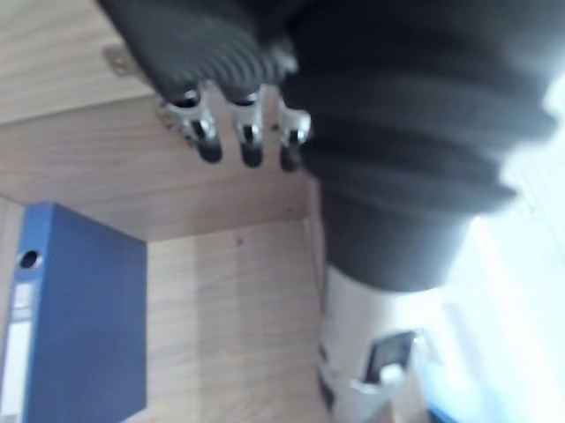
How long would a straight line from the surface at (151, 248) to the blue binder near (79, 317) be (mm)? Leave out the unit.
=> 193
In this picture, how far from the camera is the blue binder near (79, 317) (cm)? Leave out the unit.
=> 32.6
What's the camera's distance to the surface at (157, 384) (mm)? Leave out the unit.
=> 437
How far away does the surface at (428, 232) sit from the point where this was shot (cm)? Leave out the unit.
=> 7.1
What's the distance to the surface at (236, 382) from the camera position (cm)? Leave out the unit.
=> 43.3
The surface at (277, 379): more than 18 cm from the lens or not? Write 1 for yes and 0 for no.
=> 1
